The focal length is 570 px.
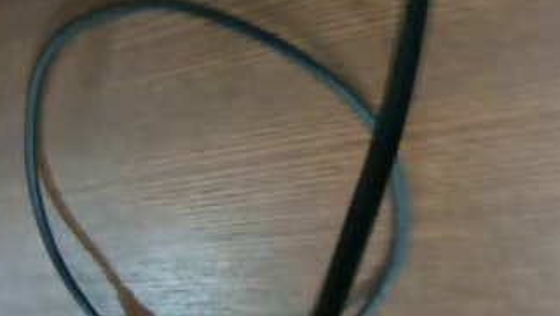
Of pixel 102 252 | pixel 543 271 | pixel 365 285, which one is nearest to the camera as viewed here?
pixel 543 271

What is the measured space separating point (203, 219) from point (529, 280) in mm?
110

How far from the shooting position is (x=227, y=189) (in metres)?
0.192

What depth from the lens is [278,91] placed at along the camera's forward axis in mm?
171

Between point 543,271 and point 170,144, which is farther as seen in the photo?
point 170,144

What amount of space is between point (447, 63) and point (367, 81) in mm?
22

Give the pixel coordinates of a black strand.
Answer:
(358, 227)

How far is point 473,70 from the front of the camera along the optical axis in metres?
0.148

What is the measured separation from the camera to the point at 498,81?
0.147 m

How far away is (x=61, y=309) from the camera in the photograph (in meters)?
0.251

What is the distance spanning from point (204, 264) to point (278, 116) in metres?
0.069

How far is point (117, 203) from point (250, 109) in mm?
70

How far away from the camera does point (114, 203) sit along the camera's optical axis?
213 mm

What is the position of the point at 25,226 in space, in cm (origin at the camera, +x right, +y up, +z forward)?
(-10.4, -2.8, 23.6)

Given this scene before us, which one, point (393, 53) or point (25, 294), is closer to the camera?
point (393, 53)

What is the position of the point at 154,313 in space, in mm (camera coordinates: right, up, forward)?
(-51, -64, 232)

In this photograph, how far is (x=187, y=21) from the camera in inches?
6.74

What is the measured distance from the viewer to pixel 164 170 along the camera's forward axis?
0.649 ft
